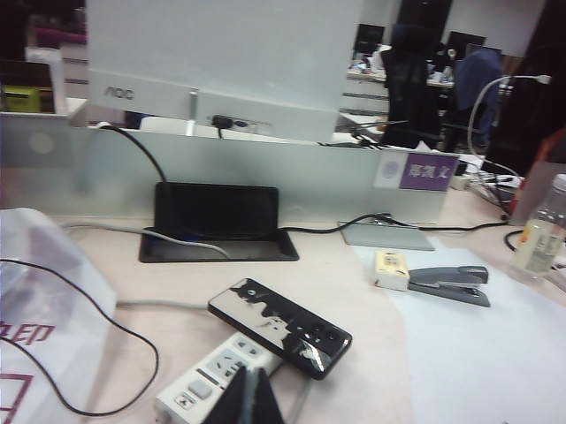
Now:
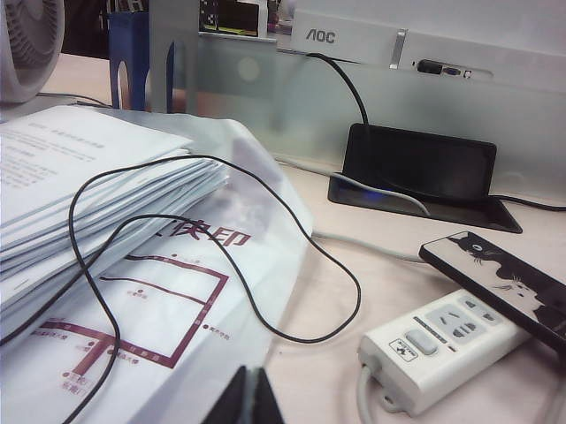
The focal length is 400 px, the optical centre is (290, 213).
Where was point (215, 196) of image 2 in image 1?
[15, 290]
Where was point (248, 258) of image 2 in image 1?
[51, 351]
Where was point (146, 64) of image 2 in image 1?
out of view
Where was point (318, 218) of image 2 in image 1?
[128, 284]
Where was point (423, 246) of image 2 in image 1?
[209, 302]
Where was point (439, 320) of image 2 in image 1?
[215, 366]
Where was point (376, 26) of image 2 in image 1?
[169, 85]
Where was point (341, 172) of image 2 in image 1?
[152, 227]
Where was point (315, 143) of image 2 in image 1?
[124, 202]
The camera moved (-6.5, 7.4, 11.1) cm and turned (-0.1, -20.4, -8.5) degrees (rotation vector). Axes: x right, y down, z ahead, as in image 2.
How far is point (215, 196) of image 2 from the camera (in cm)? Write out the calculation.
Match in image 1: (15, 290)
Lens distortion: small
Corrected for the turn = (15, 290) rotated by (0.1, 20.4, 8.5) degrees = (183, 252)
Shift in y = 252 - 196 = 56 px
Pixels from centre = 252 - 213 = 39 px
Depth = (focal length * move down - pixels from centre * move ahead) / shift = (400 * 7.4 - 39 * 11.1) / 56 = (2960 - 432.9) / 56 = 2527.1 / 56 = 45.1 cm
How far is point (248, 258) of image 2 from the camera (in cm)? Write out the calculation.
Match in image 1: (51, 351)
Lens distortion: small
Corrected for the turn = (51, 351) rotated by (0.1, 20.4, 8.5) degrees = (201, 310)
Shift in y = 310 - 258 = 52 px
Pixels from centre = 310 - 213 = 97 px
Depth = (focal length * move down - pixels from centre * move ahead) / shift = (400 * 7.4 - 97 * 11.1) / 52 = (2960 - 1076.7) / 52 = 1883.3 / 52 = 36.2 cm
